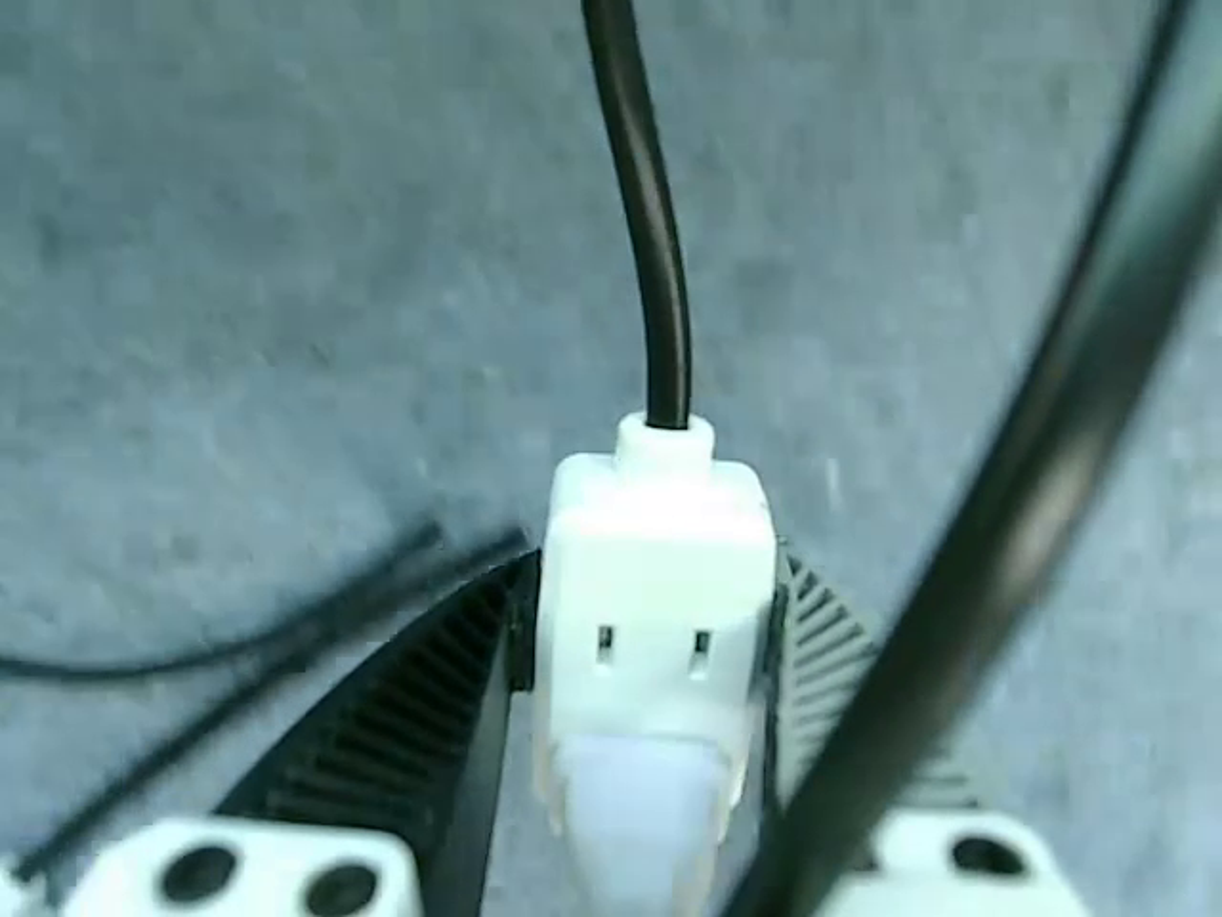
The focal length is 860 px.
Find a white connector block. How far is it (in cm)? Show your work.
Pixel: (659, 545)
Edge pixels: (538, 617), (765, 628)
Apparent span = sqrt((765 - 538)^2 + (628 - 617)^2) = 227 px
Physical span ≈ 3.0 cm
Depth = focal length * physical span / apparent span = 860 * 3.0 / 227 = 11.4 cm
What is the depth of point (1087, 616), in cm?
18.1
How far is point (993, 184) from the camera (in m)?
0.158
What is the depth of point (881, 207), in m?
0.159
